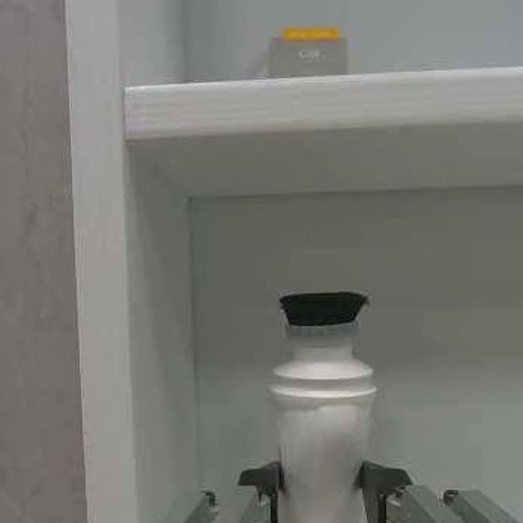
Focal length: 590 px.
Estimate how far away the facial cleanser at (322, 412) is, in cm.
21.6
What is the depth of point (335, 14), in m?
0.28
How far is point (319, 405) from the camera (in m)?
0.21
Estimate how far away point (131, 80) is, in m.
0.20
